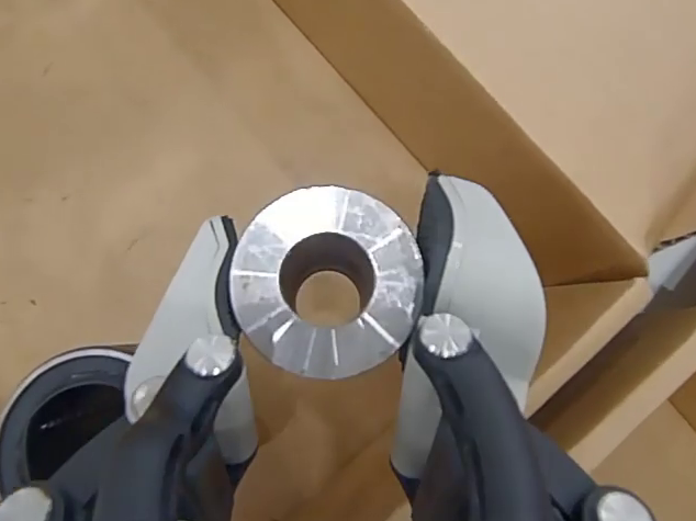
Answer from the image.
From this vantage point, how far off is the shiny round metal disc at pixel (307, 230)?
Close to 11.3 centimetres.

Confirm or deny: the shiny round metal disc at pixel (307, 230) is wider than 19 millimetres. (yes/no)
yes

